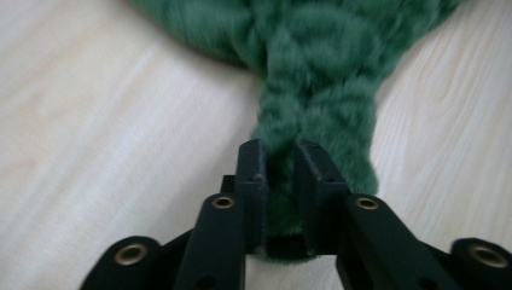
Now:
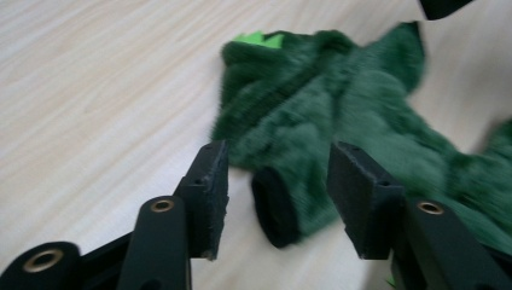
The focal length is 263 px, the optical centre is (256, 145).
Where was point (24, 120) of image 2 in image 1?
out of view
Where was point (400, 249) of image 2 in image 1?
on the gripper
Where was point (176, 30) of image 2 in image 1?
out of view
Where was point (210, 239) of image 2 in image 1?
on the gripper
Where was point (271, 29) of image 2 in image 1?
out of view
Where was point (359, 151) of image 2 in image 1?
on the gripper
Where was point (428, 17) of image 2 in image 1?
out of view
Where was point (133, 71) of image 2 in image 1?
out of view
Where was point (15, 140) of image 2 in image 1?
out of view
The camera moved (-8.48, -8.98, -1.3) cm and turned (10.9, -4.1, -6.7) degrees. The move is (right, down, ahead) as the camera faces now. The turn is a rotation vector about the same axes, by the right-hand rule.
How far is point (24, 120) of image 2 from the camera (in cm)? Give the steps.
In image 1: out of view, so can't triangulate
Estimated depth ~ 19.5 cm
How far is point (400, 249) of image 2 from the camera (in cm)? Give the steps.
In image 1: it moves with the camera, so can't triangulate
Estimated depth ~ 6.9 cm
